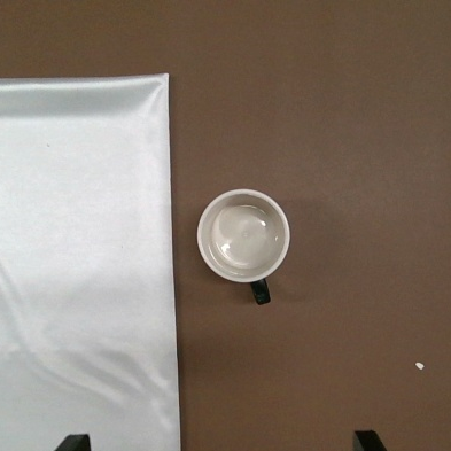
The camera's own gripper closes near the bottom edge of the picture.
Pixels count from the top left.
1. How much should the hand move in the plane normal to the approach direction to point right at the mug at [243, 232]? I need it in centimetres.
right 0.3 cm / up 7.0 cm
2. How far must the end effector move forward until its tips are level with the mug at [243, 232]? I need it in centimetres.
37.7 cm
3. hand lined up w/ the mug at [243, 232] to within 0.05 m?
nope
